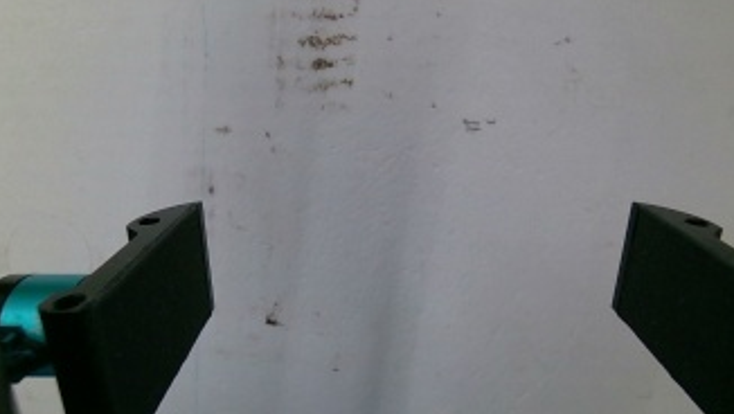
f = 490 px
> How far apart are the surface at x=690, y=48 and the surface at x=482, y=349 in real space, point to point? Measure in cm. Leave out the unit.
17.8
> What is the distance between the camera and the surface at x=568, y=106? Measure in cm. Leave out the unit.
23.8
> how far away is the surface at x=568, y=106 from the surface at x=296, y=208
Measure in cm. Leave out the unit.
14.4
> Give me the direct distance from the surface at x=426, y=203 to the surface at x=226, y=266. Measure in cm. Leave out the unit.
11.0
> Distance of the surface at x=426, y=203 from the lens? Measure in cm. Leave out the unit.
24.7
> Camera distance of the surface at x=226, y=266? Measure in cm. Leave out the unit.
25.8
